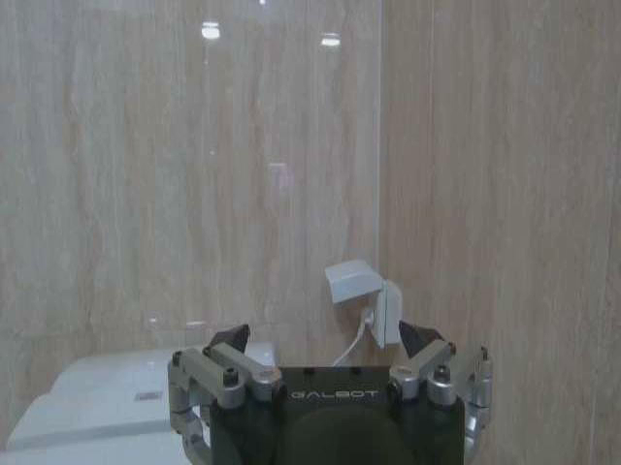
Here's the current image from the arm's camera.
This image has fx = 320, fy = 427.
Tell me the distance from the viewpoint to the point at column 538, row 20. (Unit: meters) I'd say 0.334 meters.
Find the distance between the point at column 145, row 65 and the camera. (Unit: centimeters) That's 70.4 centimeters.
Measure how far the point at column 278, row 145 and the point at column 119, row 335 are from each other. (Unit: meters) Straight line: 0.505 meters.
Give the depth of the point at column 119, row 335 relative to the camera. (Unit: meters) Roughly 0.739 meters from the viewpoint.
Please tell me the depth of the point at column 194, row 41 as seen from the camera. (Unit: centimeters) Approximately 71.3 centimeters.
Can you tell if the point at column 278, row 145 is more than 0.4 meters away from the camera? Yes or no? Yes
